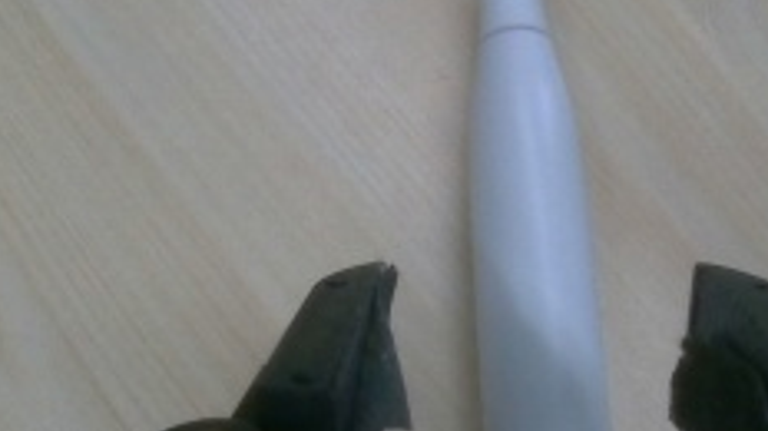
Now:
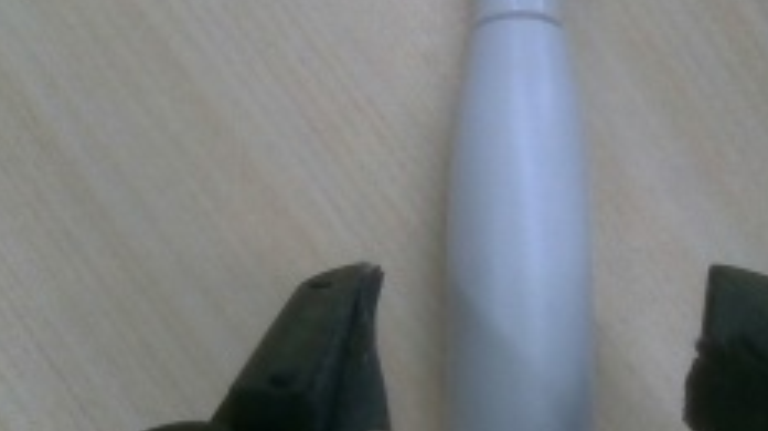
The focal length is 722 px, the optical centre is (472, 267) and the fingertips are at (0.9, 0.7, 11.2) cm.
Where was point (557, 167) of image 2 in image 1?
[557, 150]
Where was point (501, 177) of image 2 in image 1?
[513, 160]
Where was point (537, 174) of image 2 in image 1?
[542, 155]
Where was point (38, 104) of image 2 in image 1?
[125, 119]
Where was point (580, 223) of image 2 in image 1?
[579, 200]
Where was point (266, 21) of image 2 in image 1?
[310, 49]
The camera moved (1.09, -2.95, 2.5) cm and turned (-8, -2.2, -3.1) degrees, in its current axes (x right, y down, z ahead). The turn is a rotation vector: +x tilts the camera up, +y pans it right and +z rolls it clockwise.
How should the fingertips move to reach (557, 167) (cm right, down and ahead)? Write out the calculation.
Same point in image 1: (557, 150)
Lens distortion: small
Without the rotation = (557, 150) rotated by (8, 2.2, 3.1) degrees = (598, 48)
Shift in y = 48 - 167 = -119 px
Pixels from centre = 48 - 267 = -219 px
Depth = (focal length · move down - pixels from centre · move ahead) / shift = (722 · (-2.95) - (-219) · 2.5) / (-119) = (-2129.9 - (-547.5)) / (-119) = -1582.4 / (-119) = 13.3 cm
Right of the camera = (x - centre x) · depth / focal length = (557 - 472) · 13.3 / 722 = 1.6 cm
Down from the camera = (y - centre y) · depth / focal length = (167 - 267) · 13.3 / 722 = -1.8 cm
From the fingertips = (right, down, depth) - fingertips = (1.6, -1.8, 13.3) - (0.9, 0.7, 11.2) = (0.7, -2.5, 2.1) cm
Between the fingers? no
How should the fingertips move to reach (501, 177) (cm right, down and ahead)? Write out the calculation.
Same point in image 1: (513, 160)
Lens distortion: small
Without the rotation = (513, 160) rotated by (8, 2.2, 3.1) degrees = (551, 57)
Shift in y = 57 - 177 = -120 px
Pixels from centre = 57 - 267 = -210 px
Depth = (focal length · move down - pixels from centre · move ahead) / shift = (722 · (-2.95) - (-210) · 2.5) / (-120) = (-2129.9 - (-525)) / (-120) = -1604.9 / (-120) = 13.4 cm
Right of the camera = (x - centre x) · depth / focal length = (501 - 472) · 13.4 / 722 = 0.5 cm
Down from the camera = (y - centre y) · depth / focal length = (177 - 267) · 13.4 / 722 = -1.7 cm
From the fingertips = (right, down, depth) - fingertips = (0.5, -1.7, 13.4) - (0.9, 0.7, 11.2) = (-0.4, -2.4, 2.2) cm
Between the fingers? no
